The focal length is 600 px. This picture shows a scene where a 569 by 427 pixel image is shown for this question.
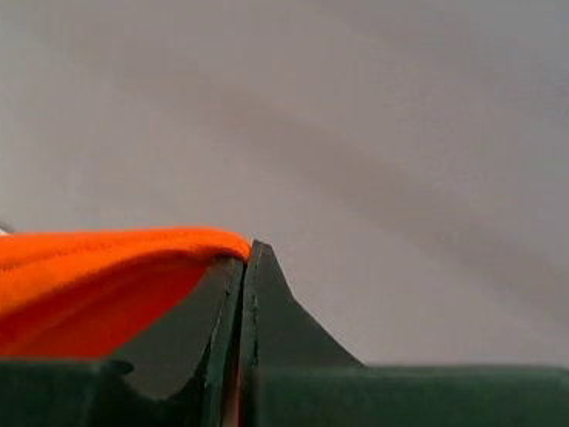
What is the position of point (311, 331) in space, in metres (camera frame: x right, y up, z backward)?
(0.004, -0.018, -0.091)

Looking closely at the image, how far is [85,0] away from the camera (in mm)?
757

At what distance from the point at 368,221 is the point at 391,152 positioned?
9.1 cm

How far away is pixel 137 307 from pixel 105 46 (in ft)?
2.265

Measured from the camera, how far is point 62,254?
0.153 meters

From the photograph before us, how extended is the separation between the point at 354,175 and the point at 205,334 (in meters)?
0.639

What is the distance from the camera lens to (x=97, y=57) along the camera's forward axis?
0.779 m

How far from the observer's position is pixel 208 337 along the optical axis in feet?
0.290

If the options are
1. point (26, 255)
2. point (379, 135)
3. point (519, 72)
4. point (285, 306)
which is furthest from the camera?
point (379, 135)

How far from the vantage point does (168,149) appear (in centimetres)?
78.8

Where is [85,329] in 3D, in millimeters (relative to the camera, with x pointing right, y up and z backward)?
(-51, -30, -155)

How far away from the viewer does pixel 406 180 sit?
2.297 ft

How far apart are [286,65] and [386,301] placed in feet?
1.033

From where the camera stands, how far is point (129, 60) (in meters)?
0.765

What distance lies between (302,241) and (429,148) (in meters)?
0.200

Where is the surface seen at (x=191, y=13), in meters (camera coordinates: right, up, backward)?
(-0.113, 0.243, -0.718)

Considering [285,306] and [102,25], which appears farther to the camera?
[102,25]

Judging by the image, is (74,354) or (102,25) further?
(102,25)

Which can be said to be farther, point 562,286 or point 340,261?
point 340,261

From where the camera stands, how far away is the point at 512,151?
0.653 m

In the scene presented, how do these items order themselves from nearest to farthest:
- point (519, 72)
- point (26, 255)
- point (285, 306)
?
point (285, 306) → point (26, 255) → point (519, 72)

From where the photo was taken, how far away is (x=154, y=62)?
0.754m

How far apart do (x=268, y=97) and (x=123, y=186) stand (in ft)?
0.824
